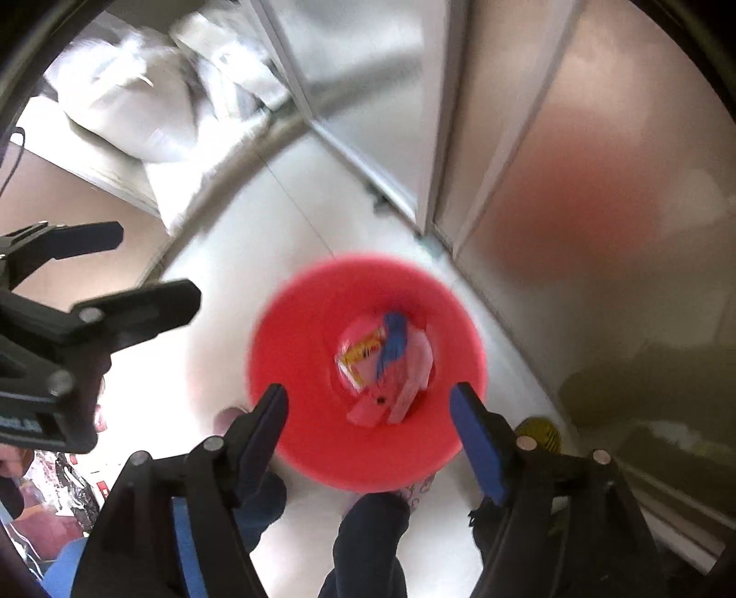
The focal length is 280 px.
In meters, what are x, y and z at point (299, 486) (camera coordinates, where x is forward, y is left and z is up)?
(0.472, 0.145, -0.346)

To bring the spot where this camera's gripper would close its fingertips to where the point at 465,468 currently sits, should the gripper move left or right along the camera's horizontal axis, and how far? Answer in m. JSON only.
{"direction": "right", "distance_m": 0.163}

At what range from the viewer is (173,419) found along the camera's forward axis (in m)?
0.515

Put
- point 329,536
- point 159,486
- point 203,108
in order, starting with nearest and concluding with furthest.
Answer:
point 159,486, point 203,108, point 329,536

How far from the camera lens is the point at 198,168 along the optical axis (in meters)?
0.386

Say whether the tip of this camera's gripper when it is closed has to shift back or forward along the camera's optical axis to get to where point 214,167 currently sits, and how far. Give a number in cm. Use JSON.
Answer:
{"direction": "forward", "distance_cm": 27.2}

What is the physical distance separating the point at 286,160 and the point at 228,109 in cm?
20.1

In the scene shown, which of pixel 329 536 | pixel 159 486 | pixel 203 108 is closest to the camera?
pixel 159 486

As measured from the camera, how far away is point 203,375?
1.697ft

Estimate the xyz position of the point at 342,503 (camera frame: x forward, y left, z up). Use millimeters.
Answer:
(455, 56, -370)

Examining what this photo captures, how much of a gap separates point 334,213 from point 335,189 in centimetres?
5.2

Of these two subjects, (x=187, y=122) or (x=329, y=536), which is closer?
(x=187, y=122)

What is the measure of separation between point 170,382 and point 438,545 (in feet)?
2.248

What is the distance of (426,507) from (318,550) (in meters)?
0.277

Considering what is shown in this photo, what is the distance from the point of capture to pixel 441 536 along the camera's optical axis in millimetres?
404

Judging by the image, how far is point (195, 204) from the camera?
42.0 cm

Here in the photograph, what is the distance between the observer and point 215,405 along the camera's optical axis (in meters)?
0.509

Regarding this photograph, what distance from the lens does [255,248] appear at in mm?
527

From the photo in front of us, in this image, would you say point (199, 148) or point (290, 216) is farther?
point (290, 216)

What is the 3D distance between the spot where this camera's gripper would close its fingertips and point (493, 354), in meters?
0.362

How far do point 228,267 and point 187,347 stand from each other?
0.669ft

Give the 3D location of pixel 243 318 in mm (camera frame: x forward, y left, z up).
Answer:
(518, 255, -9)

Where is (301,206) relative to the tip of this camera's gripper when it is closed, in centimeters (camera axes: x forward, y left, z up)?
(39.2, 14.1, 25.2)

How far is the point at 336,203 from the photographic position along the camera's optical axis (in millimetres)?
513

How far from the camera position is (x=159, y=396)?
52.5 centimetres

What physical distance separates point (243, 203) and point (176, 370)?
409 mm
